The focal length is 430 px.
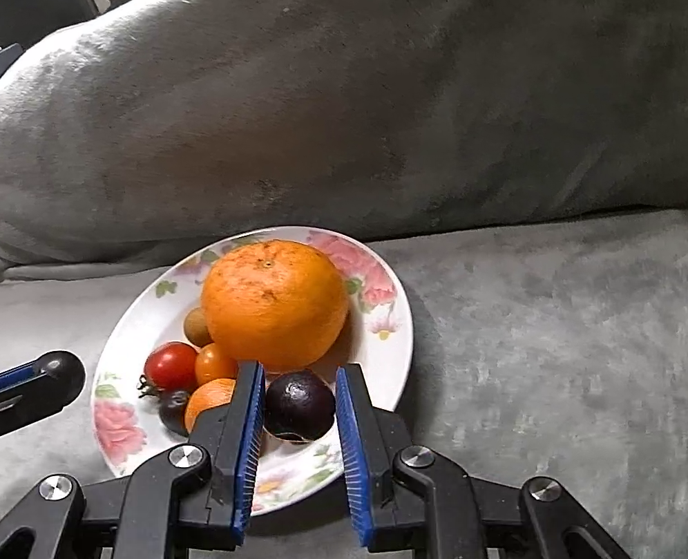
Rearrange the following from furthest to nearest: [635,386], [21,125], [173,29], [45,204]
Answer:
[45,204], [21,125], [173,29], [635,386]

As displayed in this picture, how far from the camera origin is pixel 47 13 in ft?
2.18

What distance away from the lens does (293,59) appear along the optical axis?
0.661 ft

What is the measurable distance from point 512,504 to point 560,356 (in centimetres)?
13.9

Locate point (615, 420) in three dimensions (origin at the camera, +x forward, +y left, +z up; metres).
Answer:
(0.160, -0.128, -0.065)

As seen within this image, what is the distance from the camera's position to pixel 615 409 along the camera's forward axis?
163 millimetres

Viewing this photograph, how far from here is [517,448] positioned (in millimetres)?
168

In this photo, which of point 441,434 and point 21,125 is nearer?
point 441,434

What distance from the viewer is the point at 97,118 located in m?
0.22

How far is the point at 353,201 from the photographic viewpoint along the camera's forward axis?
0.27 metres

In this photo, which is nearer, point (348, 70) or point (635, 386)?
point (635, 386)

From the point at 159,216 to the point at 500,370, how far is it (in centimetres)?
24.2

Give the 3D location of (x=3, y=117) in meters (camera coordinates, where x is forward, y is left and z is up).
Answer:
(0.225, 0.251, 0.122)

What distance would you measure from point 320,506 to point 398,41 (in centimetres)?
22.5

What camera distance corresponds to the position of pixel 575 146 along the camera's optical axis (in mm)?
214

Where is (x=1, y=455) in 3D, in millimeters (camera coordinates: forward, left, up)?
(220, 249, -136)

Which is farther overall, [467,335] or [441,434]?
[467,335]

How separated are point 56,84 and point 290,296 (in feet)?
0.69

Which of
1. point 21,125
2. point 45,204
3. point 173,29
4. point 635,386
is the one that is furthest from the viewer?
point 45,204

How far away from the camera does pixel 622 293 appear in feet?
0.66

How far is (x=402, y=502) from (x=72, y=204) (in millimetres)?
316

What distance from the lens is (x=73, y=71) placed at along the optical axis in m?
0.20

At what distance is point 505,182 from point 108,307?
306 millimetres
